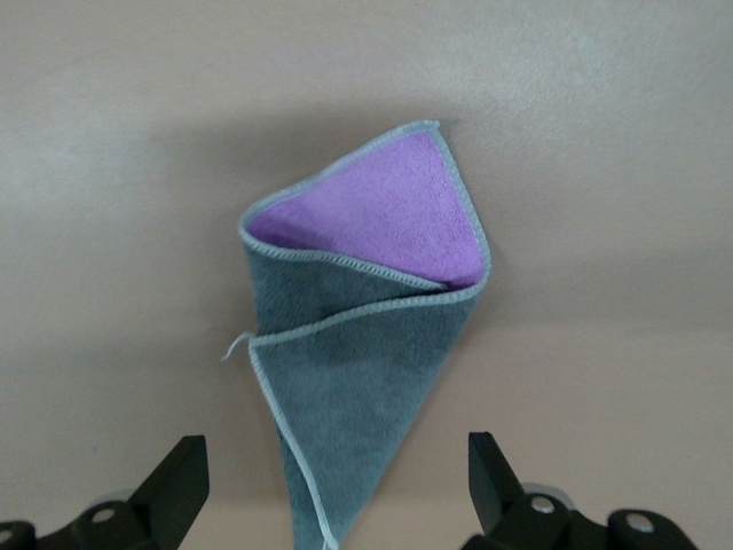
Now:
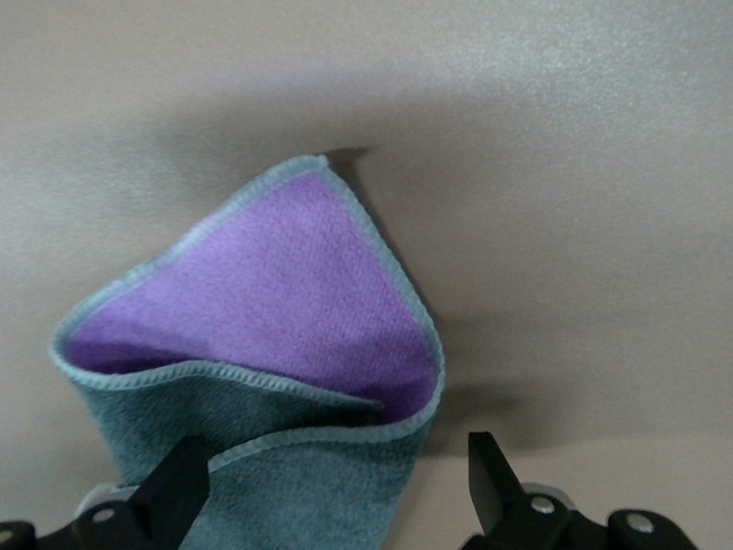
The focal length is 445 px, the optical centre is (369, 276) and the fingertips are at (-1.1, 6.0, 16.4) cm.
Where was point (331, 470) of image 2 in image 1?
[408, 327]
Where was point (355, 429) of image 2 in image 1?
[432, 296]
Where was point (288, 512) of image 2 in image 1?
[369, 362]
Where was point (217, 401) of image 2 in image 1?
[333, 280]
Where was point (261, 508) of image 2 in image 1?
[351, 358]
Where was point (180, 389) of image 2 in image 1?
[313, 268]
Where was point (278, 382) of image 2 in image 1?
[378, 269]
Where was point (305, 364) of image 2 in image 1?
[397, 258]
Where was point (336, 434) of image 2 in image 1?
[416, 301]
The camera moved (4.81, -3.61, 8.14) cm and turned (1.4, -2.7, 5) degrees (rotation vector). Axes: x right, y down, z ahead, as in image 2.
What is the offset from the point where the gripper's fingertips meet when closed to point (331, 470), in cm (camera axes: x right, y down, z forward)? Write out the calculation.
In image 1: (408, 327)
Lens distortion: small
Corrected for the turn = (408, 327) rotated by (-1.4, 2.7, -5) degrees = (434, 334)
Parallax in y = 334 - 470 = -136 px
Pixels from centre = 334 - 276 = 58 px
Depth = (focal length * move down - pixels from centre * move ahead) / parallax = (445 * (-3.61) - 58 * 8.14) / (-136) = (-1606.45 - 472.12) / (-136) = -2078.57 / (-136) = 15.3 cm
Right of the camera = (x - centre x) * depth / focal length = (331 - 369) * 15.3 / 445 = -1.3 cm
Down from the camera = (y - centre y) * depth / focal length = (470 - 276) * 15.3 / 445 = 6.7 cm
From the fingertips = (right, down, depth) - fingertips = (-1.3, 6.7, 15.3) - (-1.1, 6.0, 16.4) = (-0.2, 0.7, -1.1) cm
Would closing now pinch that exact spot? yes
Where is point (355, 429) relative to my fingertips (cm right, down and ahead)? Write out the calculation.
In image 1: (432, 296)
Lens distortion: small
Corrected for the turn = (432, 296) rotated by (-1.4, 2.7, -5) degrees = (456, 301)
Parallax in y = 301 - 429 = -128 px
Pixels from centre = 301 - 276 = 25 px
Depth = (focal length * move down - pixels from centre * move ahead) / parallax = (445 * (-3.61) - 25 * 8.14) / (-128) = (-1606.45 - 203.5) / (-128) = -1809.95 / (-128) = 14.1 cm
Right of the camera = (x - centre x) * depth / focal length = (355 - 369) * 14.1 / 445 = -0.4 cm
Down from the camera = (y - centre y) * depth / focal length = (429 - 276) * 14.1 / 445 = 4.8 cm
From the fingertips = (right, down, depth) - fingertips = (-0.4, 4.8, 14.1) - (-1.1, 6.0, 16.4) = (0.7, -1.2, -2.3) cm
Would closing now pinch that exact spot? maybe
